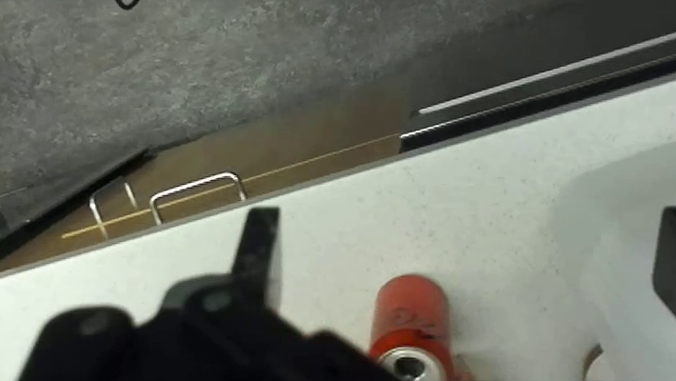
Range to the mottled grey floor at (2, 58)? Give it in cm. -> Looks like 161.5 centimetres.
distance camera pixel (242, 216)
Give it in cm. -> Its depth is about 64.6 centimetres.
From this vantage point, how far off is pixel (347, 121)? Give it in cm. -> 104.9 centimetres.
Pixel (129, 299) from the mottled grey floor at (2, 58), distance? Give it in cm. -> About 117.3 centimetres apart.
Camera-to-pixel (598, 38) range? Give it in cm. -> Roughly 138.5 centimetres from the viewpoint.
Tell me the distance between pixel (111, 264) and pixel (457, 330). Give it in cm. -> They're about 33.4 centimetres apart.
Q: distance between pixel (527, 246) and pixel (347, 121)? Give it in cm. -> I'd say 47.9 centimetres.
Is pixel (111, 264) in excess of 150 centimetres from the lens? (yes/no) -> No.
